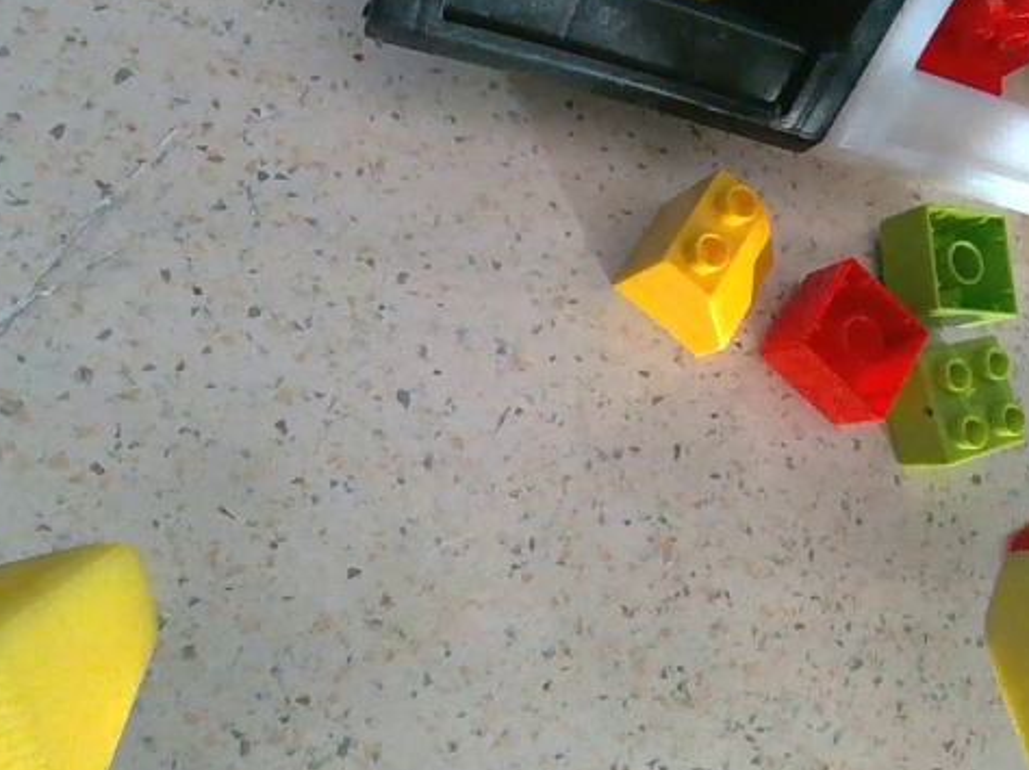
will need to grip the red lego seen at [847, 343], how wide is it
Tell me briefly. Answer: Around 3.6 cm, I'd say.
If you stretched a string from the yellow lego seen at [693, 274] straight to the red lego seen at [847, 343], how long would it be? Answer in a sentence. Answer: It's about 5.2 cm.
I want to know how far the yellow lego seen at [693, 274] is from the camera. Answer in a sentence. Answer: I'd say 20.0 cm.
